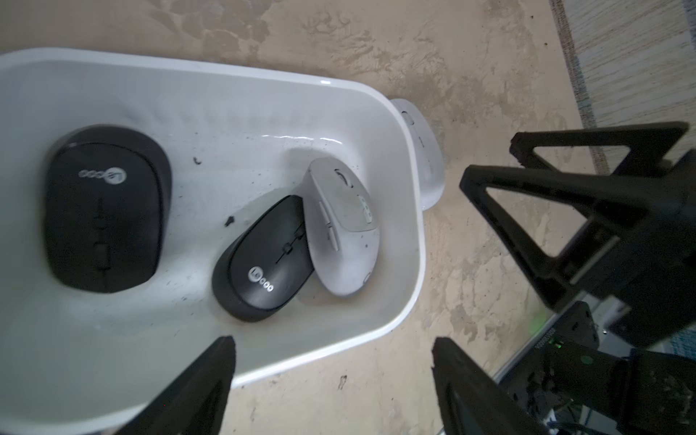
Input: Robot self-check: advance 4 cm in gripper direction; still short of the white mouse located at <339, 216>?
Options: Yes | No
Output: Yes
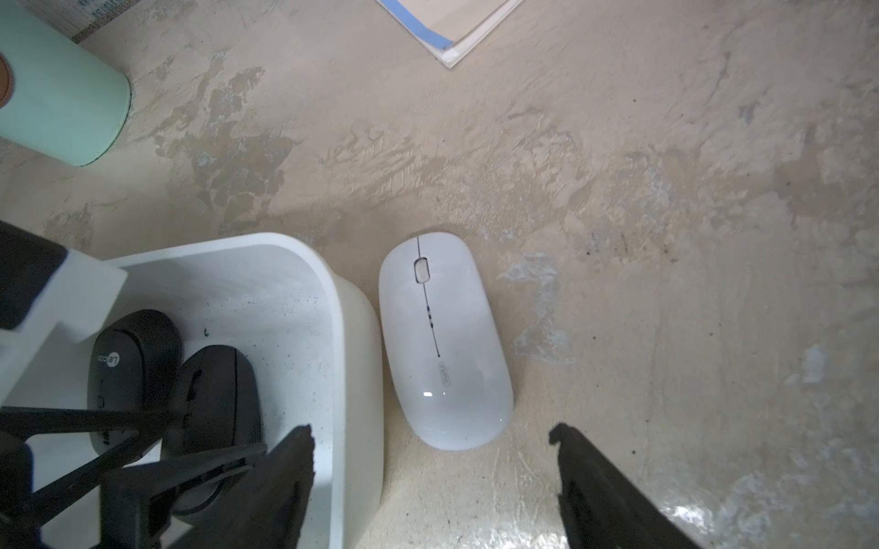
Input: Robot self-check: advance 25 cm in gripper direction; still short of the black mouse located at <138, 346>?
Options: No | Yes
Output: No
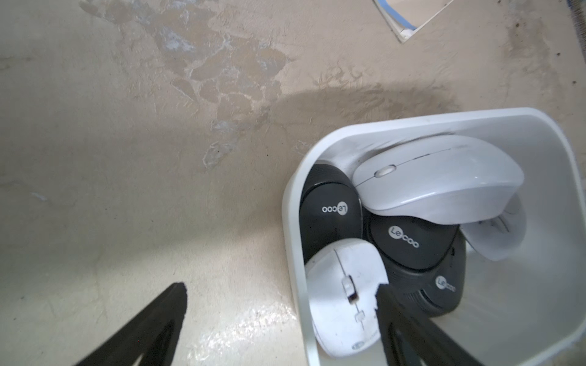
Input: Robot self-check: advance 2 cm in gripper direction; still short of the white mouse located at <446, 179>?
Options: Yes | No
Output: Yes
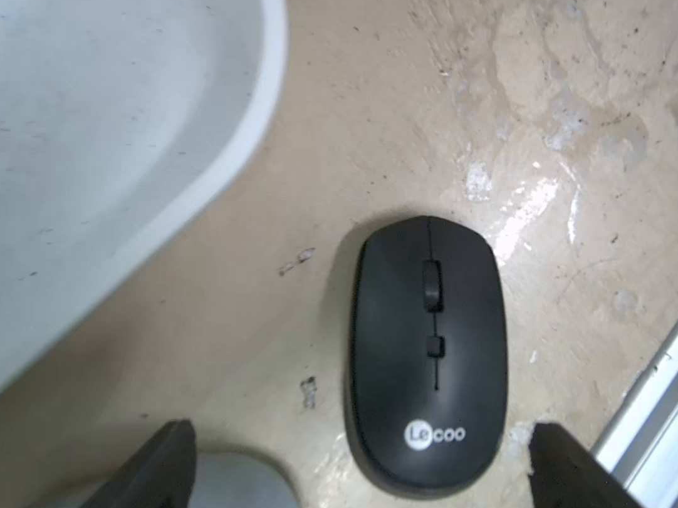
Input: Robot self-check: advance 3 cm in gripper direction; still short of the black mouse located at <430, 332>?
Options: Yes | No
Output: Yes
